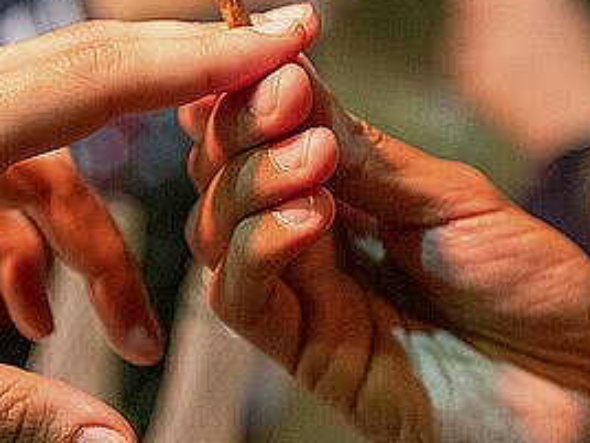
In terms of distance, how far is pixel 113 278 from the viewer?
450 millimetres

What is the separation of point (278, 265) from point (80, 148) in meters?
0.31

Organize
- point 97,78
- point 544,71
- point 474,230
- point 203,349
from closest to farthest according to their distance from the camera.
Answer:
point 97,78 → point 474,230 → point 203,349 → point 544,71

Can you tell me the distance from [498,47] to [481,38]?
17mm

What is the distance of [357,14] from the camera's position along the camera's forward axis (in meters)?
1.02

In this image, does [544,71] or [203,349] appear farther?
[544,71]

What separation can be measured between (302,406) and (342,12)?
0.32 m

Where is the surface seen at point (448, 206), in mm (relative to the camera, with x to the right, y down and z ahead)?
(50, -5, 421)

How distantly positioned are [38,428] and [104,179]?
382 millimetres

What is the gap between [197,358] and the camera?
1.92 feet

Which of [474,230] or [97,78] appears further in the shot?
[474,230]

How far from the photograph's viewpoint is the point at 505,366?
1.48 feet

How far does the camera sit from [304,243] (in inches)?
14.0

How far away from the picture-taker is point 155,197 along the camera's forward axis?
71 centimetres

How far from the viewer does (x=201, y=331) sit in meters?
0.58

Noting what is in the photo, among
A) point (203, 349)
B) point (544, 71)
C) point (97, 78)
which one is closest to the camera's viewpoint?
point (97, 78)

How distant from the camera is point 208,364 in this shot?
59cm

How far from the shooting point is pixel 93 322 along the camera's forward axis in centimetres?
55

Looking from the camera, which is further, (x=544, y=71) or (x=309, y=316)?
(x=544, y=71)

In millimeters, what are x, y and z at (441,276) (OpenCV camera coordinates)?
(48, 18, 431)

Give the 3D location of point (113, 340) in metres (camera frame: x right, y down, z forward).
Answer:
(-0.06, 0.04, 0.45)

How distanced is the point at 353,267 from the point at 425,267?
3cm

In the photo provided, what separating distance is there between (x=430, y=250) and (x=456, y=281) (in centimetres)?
1
